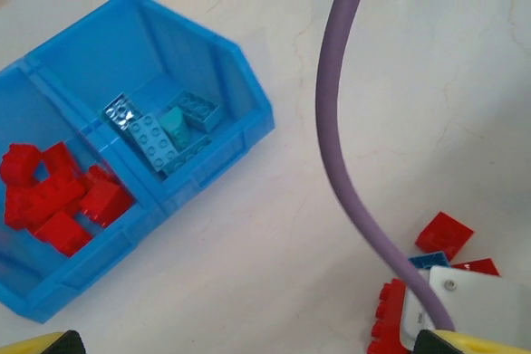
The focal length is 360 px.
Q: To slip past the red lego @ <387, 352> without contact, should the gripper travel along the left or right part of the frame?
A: Left
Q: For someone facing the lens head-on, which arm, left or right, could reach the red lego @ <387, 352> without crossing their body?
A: Left
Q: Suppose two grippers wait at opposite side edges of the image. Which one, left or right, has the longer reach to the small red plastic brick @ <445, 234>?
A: Left
